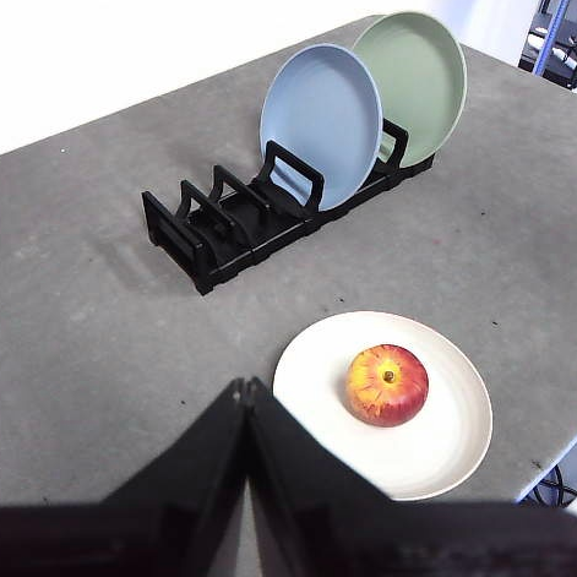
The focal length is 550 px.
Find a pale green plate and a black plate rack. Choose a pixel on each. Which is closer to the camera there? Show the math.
Pale green plate: at (412, 55), depth ≈ 73.6 cm
Black plate rack: at (234, 228), depth ≈ 64.3 cm
Compare the depths: 64.3 < 73.6
Closer to the camera: black plate rack
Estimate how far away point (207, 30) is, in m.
0.93
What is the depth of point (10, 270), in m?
0.67
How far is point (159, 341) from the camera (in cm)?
60.0
